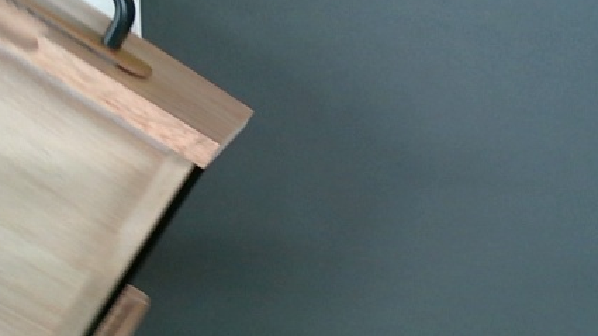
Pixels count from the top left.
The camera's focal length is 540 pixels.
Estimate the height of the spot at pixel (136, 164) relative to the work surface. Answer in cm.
23.1

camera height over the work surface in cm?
56.2

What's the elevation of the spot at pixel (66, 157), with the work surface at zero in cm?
22.6

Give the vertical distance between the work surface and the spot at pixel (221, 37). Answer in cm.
0.0

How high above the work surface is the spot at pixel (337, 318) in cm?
0.0

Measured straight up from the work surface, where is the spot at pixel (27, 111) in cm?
22.4

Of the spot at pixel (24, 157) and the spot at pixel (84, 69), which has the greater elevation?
spot at pixel (84, 69)

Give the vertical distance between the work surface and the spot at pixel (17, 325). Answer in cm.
22.4

